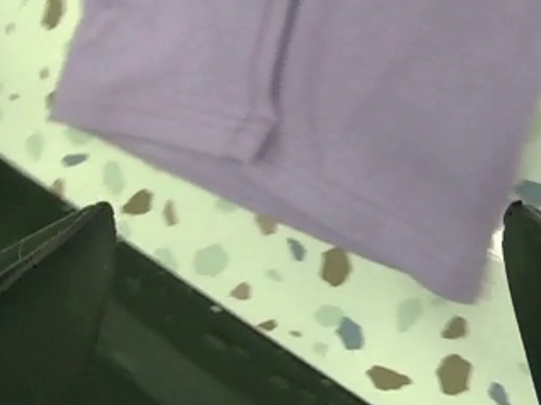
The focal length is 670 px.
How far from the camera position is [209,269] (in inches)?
13.52

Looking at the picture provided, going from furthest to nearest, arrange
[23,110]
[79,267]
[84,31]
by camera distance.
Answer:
1. [23,110]
2. [84,31]
3. [79,267]

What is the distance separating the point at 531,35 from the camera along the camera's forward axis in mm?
263

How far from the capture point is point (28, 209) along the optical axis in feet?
1.254

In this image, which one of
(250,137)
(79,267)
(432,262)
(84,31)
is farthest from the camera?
(84,31)

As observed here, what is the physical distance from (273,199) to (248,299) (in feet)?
0.174

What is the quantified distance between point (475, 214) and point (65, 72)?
0.739 feet

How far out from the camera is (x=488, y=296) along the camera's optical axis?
0.941ft

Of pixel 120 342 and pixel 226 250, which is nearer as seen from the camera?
pixel 226 250

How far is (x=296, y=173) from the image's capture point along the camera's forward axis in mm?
315

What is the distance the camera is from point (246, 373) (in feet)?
1.114

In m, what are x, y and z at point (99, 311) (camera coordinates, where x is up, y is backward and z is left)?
(-0.022, -0.144, 0.035)

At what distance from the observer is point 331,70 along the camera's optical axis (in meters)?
0.301

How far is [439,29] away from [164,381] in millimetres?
223

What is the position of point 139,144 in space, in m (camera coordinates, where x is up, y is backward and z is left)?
(0.030, -0.350, 0.067)

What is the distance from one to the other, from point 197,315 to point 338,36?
0.155m

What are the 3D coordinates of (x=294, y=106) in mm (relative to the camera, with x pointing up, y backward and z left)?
(45, -311, -11)

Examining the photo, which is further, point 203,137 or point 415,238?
point 203,137

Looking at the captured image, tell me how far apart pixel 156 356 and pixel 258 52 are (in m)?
0.165

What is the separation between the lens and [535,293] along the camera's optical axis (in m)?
0.129

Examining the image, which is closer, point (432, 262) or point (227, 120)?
point (432, 262)

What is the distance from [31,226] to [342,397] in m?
0.193

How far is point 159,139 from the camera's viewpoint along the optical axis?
0.344m
